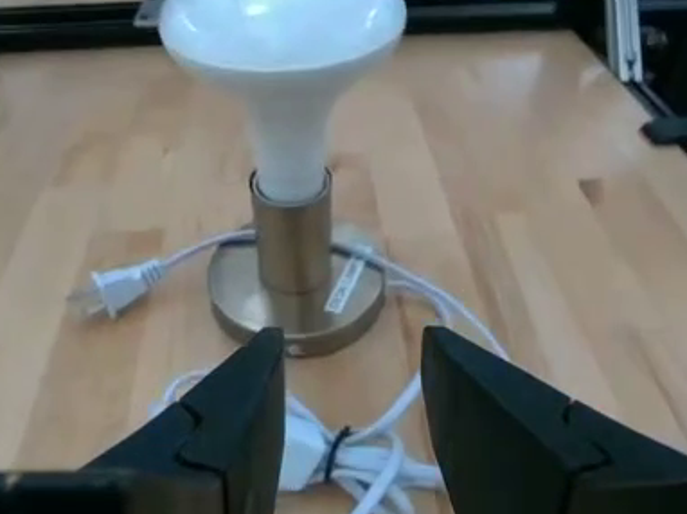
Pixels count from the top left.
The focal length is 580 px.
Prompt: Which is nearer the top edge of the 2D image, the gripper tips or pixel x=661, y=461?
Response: the gripper tips

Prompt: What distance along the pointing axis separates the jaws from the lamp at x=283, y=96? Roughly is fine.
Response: roughly 0.11 metres

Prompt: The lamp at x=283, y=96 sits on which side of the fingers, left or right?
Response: left

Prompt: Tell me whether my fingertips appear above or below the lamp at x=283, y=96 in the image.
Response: below

